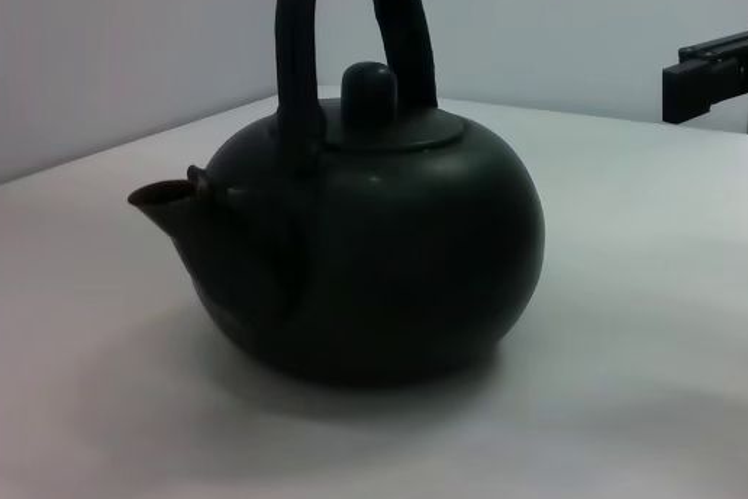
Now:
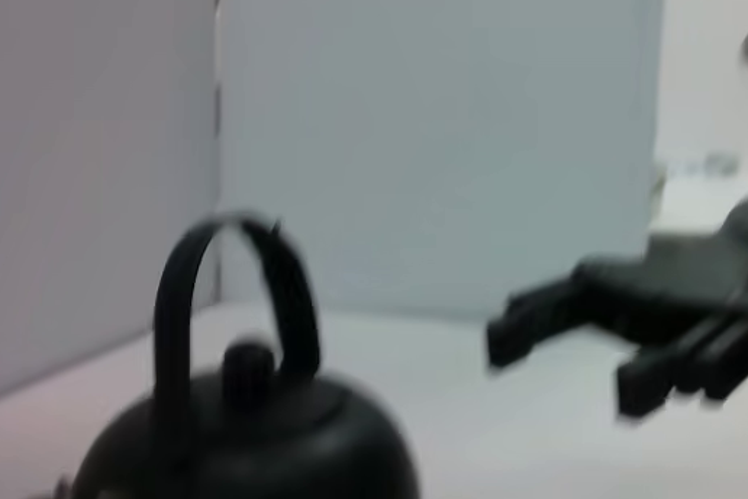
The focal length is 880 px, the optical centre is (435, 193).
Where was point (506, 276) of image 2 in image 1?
[604, 66]
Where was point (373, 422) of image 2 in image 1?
[497, 151]
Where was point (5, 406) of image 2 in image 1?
[107, 161]
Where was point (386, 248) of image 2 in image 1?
[478, 34]
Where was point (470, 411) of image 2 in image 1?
[569, 186]
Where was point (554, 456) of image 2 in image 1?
[659, 227]
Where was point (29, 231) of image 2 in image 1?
out of view
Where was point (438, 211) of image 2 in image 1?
out of view
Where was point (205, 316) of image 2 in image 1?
hidden
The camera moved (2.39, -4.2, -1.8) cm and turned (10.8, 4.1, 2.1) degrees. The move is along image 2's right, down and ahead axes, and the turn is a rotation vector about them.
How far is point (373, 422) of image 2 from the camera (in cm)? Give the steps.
In image 1: (497, 151)
Lens distortion: small
Without the rotation = (497, 151) rotated by (-10.8, -4.1, -2.1) degrees = (435, 317)
Parallax in y = 317 - 422 = -105 px
Pixels from centre = 317 - 193 = 124 px
Depth = (focal length * move down - pixels from centre * move ahead) / parallax = (880 * (-4.2) - 124 * (-1.8)) / (-105) = (-3696 - (-223.2)) / (-105) = -3472.8 / (-105) = 33.1 cm
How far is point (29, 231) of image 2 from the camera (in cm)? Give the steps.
In image 1: out of view, so can't triangulate
Depth by eye ~ 61.0 cm
